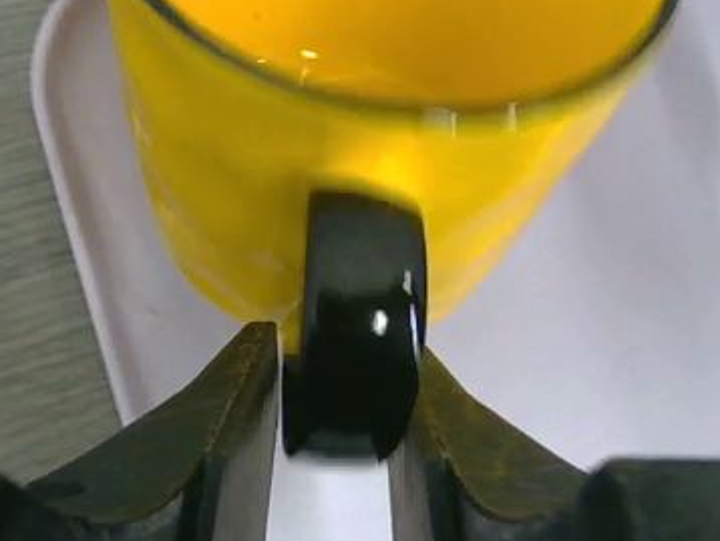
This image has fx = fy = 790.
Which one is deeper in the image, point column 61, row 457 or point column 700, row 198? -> point column 700, row 198
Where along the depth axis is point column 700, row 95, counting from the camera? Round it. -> about 24 centimetres
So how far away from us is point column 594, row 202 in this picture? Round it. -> about 23 centimetres
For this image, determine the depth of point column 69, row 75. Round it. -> about 18 centimetres
